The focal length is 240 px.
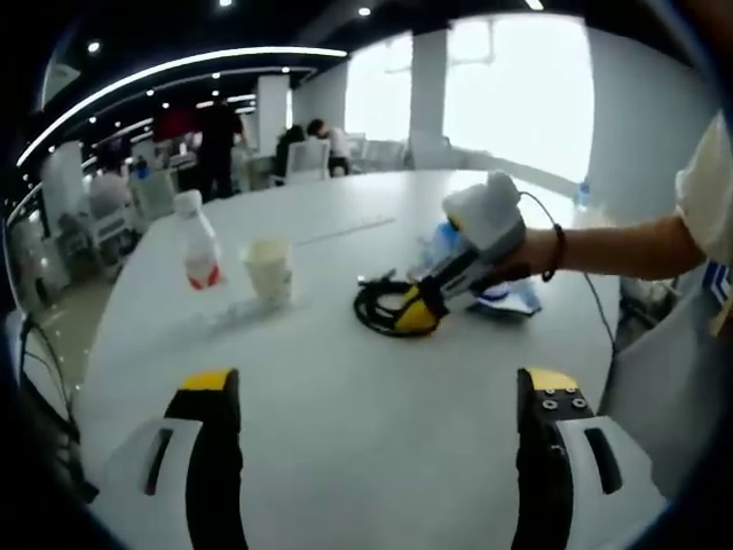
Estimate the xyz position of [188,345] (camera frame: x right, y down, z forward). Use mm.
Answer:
(-245, 99, 236)

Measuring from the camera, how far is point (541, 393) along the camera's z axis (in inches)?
2.90

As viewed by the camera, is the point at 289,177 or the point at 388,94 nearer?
the point at 289,177

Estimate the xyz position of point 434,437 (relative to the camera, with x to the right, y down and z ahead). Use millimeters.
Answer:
(52, 149, 174)

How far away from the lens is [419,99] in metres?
2.50

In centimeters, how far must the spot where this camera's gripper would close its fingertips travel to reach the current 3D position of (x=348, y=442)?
11.1

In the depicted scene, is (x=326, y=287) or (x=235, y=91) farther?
(x=235, y=91)

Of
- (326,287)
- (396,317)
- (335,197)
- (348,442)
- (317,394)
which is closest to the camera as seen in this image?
(348,442)

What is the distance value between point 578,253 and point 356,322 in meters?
0.29

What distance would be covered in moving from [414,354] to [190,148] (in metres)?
3.47

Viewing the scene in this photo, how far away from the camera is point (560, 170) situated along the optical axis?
155.2 cm

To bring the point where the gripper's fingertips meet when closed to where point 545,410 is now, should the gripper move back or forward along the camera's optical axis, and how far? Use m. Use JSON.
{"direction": "back", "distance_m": 0.061}

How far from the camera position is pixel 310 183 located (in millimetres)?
991

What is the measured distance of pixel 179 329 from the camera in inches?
10.00

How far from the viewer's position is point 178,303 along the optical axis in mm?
300

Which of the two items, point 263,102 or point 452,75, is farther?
point 263,102

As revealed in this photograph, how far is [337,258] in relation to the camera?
438 mm

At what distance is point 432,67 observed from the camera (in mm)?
2149

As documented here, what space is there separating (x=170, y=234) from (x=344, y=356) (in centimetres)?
69.4

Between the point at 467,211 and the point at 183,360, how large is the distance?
1.203 ft

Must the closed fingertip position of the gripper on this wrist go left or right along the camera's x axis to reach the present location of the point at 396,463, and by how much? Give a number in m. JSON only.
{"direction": "right", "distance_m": 0.020}

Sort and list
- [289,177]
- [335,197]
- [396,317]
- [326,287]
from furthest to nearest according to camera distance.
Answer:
[289,177], [335,197], [326,287], [396,317]

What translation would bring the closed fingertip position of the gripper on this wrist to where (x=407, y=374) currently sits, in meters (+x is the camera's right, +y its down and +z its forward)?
(0.035, 0.059, 0.113)

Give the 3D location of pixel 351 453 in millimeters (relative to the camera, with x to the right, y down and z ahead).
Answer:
(-21, 155, 161)

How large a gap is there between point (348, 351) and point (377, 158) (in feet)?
8.99

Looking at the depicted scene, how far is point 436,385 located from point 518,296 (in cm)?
21.1

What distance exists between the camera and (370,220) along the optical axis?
60.6 cm
